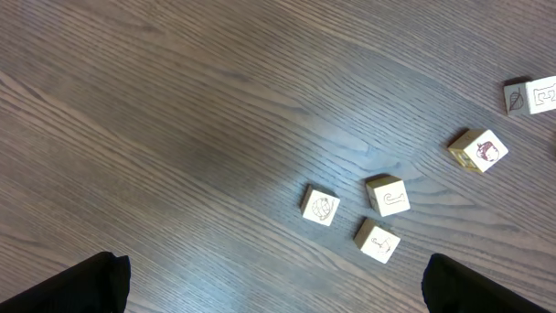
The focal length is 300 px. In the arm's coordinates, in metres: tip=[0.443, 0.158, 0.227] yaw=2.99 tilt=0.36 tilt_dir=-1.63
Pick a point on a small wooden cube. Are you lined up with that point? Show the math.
Small wooden cube: pixel (376, 241)
Going straight down, the gripper lands at: (271, 176)
Error right in the picture ≈ 0.106 m
Error up in the picture ≈ -0.060 m
Picture right, in the arm's axes = (cos(yaw), sin(yaw)) = (cos(2.99), sin(2.99)) = (-0.989, 0.151)
Picture up, in the arm's axes = (-sin(yaw), cos(yaw)) = (-0.151, -0.989)
Move = error right × picture right + error up × picture up = 0.106 × (-0.989, 0.151) + (-0.060) × (-0.151, -0.989) = (-0.096, 0.075) m
New position = tip + move = (0.443, 0.158) + (-0.096, 0.075) = (0.347, 0.233) m
Length of the move = √((-0.096)² + 0.075²) = 0.122 m
Lined up (within 0.02 m)? 0.122 ≥ 0.02, so no
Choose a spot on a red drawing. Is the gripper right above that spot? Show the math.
Red drawing: pixel (487, 152)
Going straight down, the gripper lands at: (271, 176)
Error right in the picture ≈ 0.206 m
Error up in the picture ≈ 0.030 m
Picture right, in the arm's axes = (cos(yaw), sin(yaw)) = (cos(2.99), sin(2.99)) = (-0.989, 0.151)
Picture up, in the arm's axes = (-sin(yaw), cos(yaw)) = (-0.151, -0.989)
Move = error right × picture right + error up × picture up = 0.206 × (-0.989, 0.151) + 0.030 × (-0.151, -0.989) = (-0.208, 0.001) m
New position = tip + move = (0.443, 0.158) + (-0.208, 0.001) = (0.235, 0.159) m
Length of the move = √((-0.208)² + 0.001²) = 0.208 m
Lined up (within 0.02 m)? 0.208 ≥ 0.02, so no
